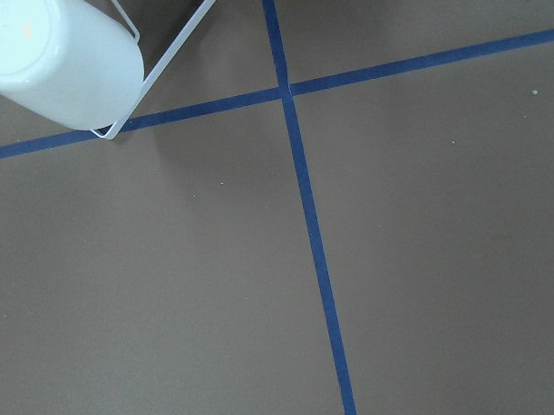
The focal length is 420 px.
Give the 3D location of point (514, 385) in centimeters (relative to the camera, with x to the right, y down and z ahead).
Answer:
(19.8, 14.8, 35.2)

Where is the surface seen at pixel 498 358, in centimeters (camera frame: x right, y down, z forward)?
(18.4, 12.5, 35.1)

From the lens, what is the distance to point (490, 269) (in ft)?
1.14

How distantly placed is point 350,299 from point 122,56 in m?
0.25

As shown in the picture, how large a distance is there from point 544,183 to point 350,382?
0.750 feet

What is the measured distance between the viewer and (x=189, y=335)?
0.36 meters

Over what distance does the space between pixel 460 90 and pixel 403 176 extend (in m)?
0.08

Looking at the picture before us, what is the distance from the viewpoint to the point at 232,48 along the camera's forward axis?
0.34 meters

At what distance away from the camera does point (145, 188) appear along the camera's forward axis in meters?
0.35

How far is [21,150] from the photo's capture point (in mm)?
350

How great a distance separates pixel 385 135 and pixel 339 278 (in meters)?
0.12

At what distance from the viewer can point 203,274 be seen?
13.90 inches

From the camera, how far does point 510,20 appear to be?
339 mm

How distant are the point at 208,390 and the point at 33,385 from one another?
0.15 metres

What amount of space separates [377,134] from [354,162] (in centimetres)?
3.0

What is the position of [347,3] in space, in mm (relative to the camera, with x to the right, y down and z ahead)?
(57, -165, 341)

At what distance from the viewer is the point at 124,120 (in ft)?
1.13

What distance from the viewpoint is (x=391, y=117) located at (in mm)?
344

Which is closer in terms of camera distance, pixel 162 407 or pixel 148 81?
pixel 148 81
